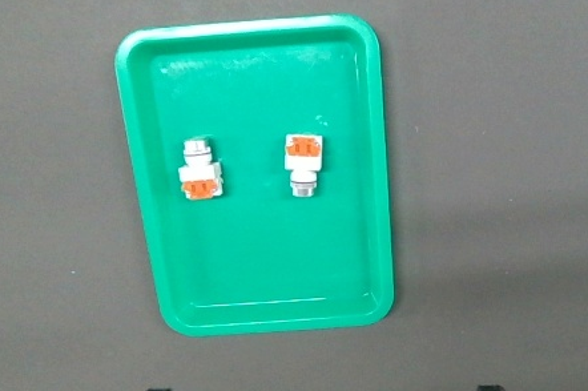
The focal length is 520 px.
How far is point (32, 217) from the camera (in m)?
0.578
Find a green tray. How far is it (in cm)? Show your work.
Location: (252, 260)
Edges: (244, 21), (267, 330)
Size in the image = √((267 − 244)² + (330 − 21)²) = 310 px
Real size ≈ 33.3 cm
Distance = focal length × real size / size in the image = 520 × 33.3 / 310 = 55.9 cm
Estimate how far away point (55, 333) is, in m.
0.616
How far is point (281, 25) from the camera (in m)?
0.508
